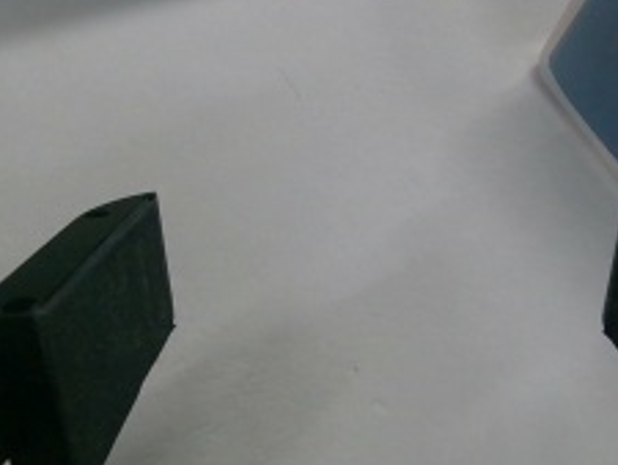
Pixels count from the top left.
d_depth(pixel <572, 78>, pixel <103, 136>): 2.6 cm
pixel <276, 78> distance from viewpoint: 18.5 cm
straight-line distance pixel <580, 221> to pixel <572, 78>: 4.9 cm
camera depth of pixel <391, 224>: 16.4 cm
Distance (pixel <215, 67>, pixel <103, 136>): 4.1 cm
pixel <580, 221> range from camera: 17.5 cm
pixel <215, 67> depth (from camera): 18.3 cm
